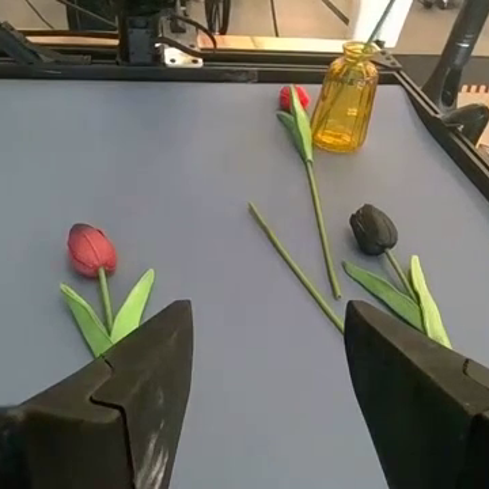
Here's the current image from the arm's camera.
Tapping the leaf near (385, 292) on its left edge sends it which way, away from the centre or toward the centre of the image?
=> away from the centre
Say someone nudges the leaf straight away from the middle of the picture. Would it slide left or right?
=> right
